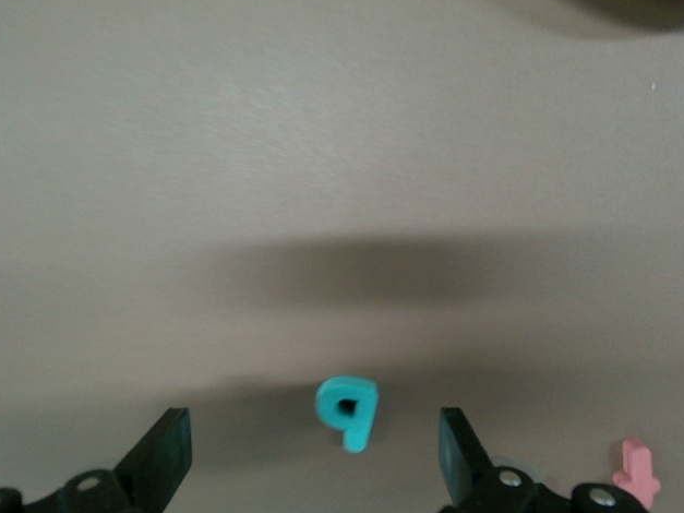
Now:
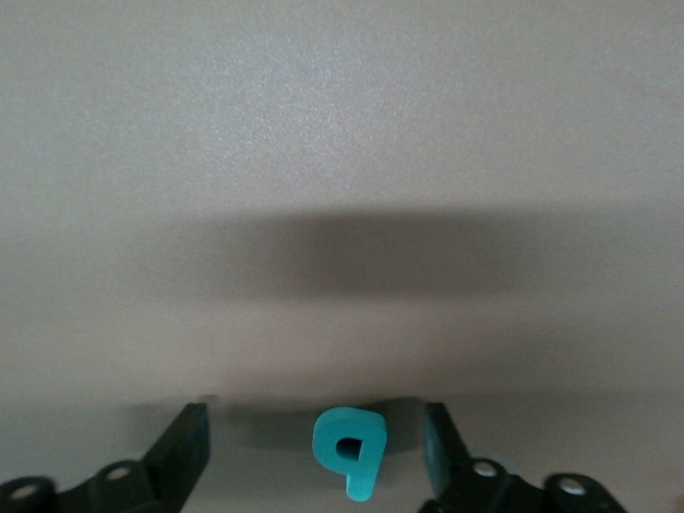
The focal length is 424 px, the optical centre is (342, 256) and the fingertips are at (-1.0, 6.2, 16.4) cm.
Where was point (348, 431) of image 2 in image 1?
[346, 394]
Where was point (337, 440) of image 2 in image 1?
[337, 402]
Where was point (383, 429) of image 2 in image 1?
[375, 390]
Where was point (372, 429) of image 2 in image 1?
[366, 391]
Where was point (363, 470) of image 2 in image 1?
[359, 425]
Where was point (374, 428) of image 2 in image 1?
[368, 390]
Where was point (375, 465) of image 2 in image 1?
[369, 420]
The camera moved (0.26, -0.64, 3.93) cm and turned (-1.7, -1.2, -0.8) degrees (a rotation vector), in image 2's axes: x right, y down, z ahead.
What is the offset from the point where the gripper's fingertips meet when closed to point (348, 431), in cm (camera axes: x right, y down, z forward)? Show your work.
In image 1: (346, 394)
Lens distortion: small
Without the rotation = (346, 394) rotated by (1.7, 1.2, 0.8) degrees = (353, 380)
Parallax in y = 380 - 431 = -51 px
Pixels from centre = 380 - 256 = 124 px
Depth = (focal length · move down - pixels from centre · move ahead) / parallax = (424 · (-0.64) - 124 · 3.93) / (-51) = (-271.36 - 487.32) / (-51) = -758.68 / (-51) = 14.9 cm
Right of the camera = (x - centre x) · depth / focal length = (348 - 342) · 14.9 / 424 = 0.2 cm
Down from the camera = (y - centre y) · depth / focal length = (431 - 256) · 14.9 / 424 = 6.1 cm
Offset = (right, down, depth) - fingertips = (0.2, 6.1, 14.9) - (-1.0, 6.2, 16.4) = (1.2, -0.1, -1.5) cm
Between the fingers? yes
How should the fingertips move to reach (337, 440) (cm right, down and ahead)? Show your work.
In image 1: (337, 402)
Lens distortion: small
Without the rotation = (337, 402) rotated by (1.7, 1.2, 0.8) degrees = (344, 388)
Parallax in y = 388 - 440 = -52 px
Pixels from centre = 388 - 256 = 132 px
Depth = (focal length · move down - pixels from centre · move ahead) / parallax = (424 · (-0.64) - 132 · 3.93) / (-52) = (-271.36 - 518.76) / (-52) = -790.12 / (-52) = 15.2 cm
Right of the camera = (x - centre x) · depth / focal length = (337 - 342) · 15.2 / 424 = -0.2 cm
Down from the camera = (y - centre y) · depth / focal length = (440 - 256) · 15.2 / 424 = 6.6 cm
Offset = (right, down, depth) - fingertips = (-0.2, 6.6, 15.2) - (-1.0, 6.2, 16.4) = (0.8, 0.4, -1.2) cm
Between the fingers? yes
